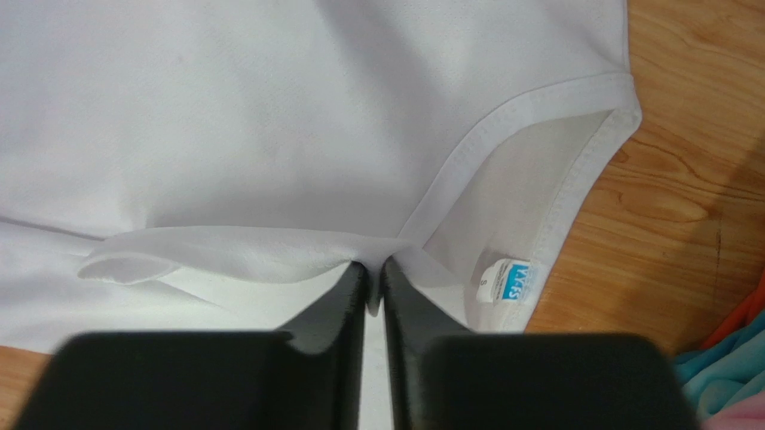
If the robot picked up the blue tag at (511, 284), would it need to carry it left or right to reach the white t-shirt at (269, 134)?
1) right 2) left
2)
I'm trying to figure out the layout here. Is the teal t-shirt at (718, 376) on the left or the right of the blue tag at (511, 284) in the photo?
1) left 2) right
2)
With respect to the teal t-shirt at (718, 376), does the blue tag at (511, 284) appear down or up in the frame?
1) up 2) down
1)
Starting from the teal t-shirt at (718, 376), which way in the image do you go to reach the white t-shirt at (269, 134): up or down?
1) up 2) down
1)
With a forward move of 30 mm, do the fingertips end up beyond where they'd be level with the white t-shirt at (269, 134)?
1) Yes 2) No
2)
